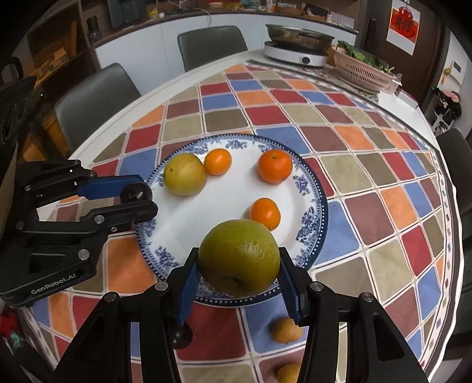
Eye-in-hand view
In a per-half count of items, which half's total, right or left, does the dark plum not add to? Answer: right
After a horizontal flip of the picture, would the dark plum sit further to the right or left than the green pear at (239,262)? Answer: right
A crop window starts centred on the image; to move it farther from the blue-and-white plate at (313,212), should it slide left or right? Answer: left
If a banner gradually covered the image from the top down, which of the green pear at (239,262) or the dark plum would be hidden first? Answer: the dark plum
